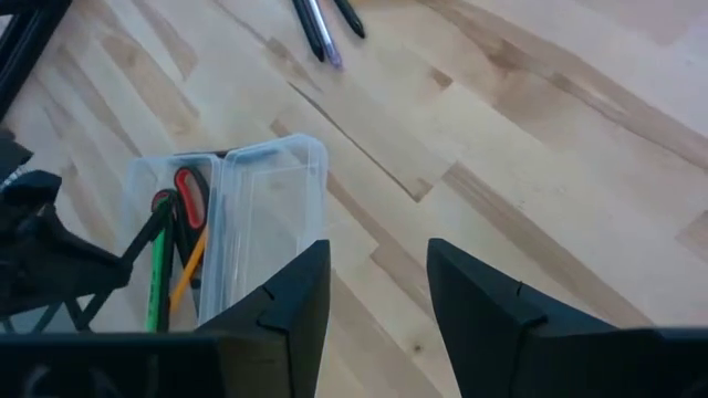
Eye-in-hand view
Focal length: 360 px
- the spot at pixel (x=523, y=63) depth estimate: 10.1 in
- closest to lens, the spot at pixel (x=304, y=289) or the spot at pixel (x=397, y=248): the spot at pixel (x=304, y=289)
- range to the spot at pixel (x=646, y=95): 8.9 in
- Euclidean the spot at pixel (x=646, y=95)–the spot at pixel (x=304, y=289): 10.3 in
